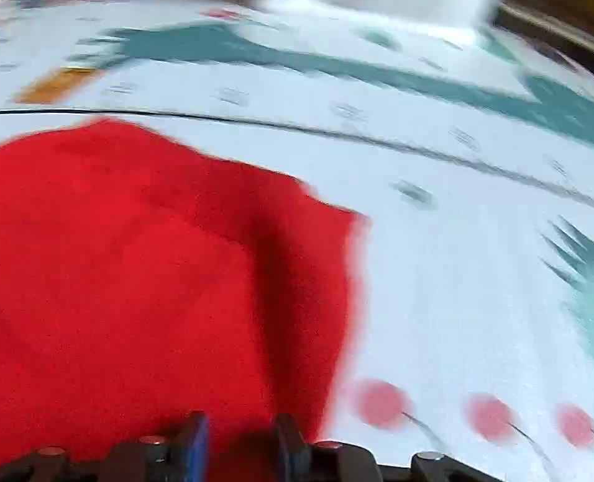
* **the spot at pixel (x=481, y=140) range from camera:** 39.1 centimetres
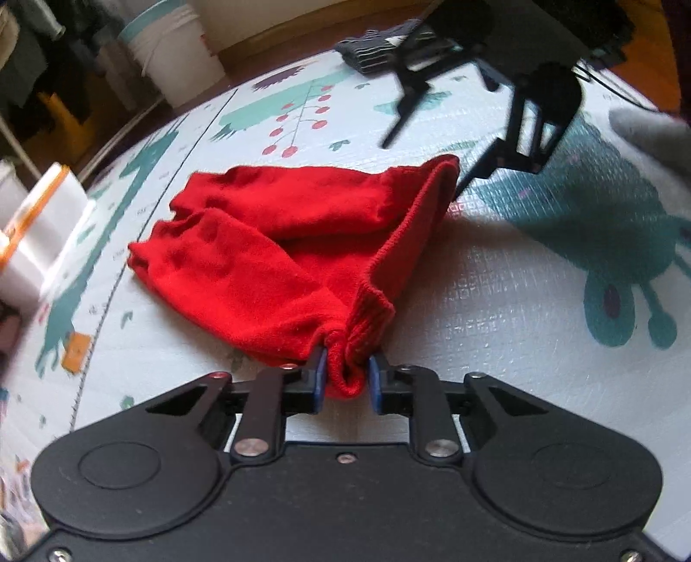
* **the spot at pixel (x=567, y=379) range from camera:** 14.5 centimetres
